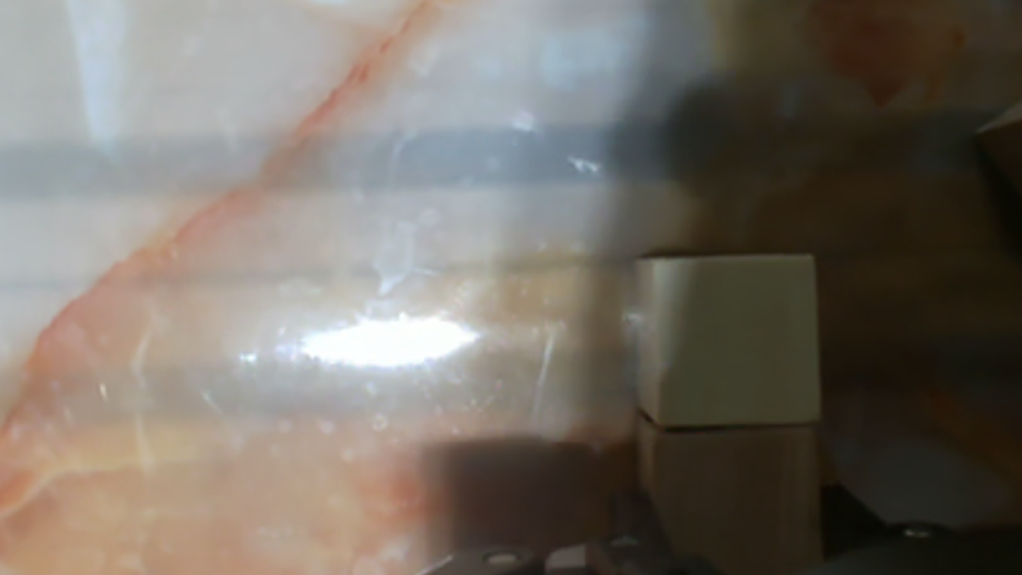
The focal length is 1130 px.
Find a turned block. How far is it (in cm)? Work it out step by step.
Pixel: (729, 478)
Opposite edges: (654, 504), (817, 504)
Span in the image = 817 - 654 = 163 px
True span ≈ 2.7 cm
Distance = focal length × true span / span in the image = 1130 × 2.7 / 163 = 18.7 cm
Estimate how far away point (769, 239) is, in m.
0.232
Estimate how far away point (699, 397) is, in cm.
20.1
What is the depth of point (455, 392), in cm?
23.0
